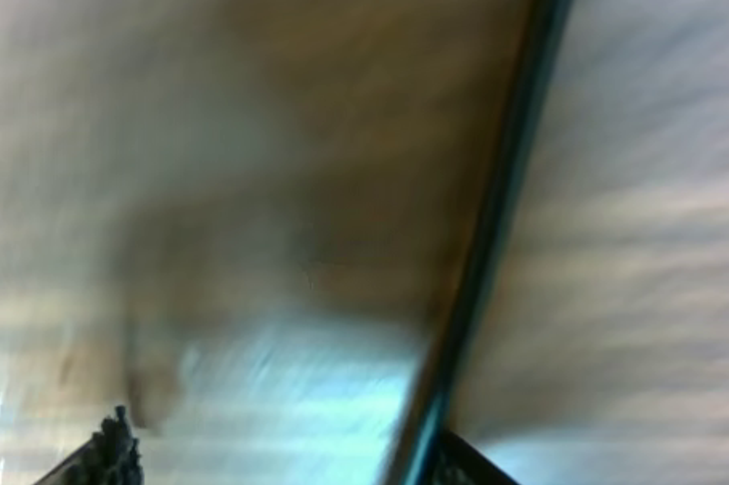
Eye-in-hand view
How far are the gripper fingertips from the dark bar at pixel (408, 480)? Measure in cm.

2.4 cm from the fingertips.

